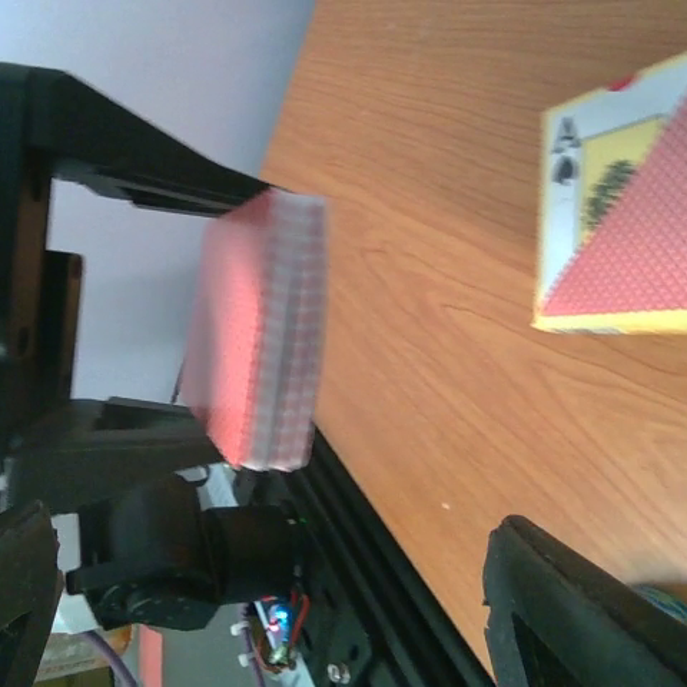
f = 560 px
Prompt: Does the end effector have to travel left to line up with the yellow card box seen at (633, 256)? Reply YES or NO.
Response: NO.

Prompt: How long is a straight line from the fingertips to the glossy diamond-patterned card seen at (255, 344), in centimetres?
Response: 4.4 cm.

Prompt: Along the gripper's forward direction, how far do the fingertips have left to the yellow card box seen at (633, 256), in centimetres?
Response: 11.8 cm.

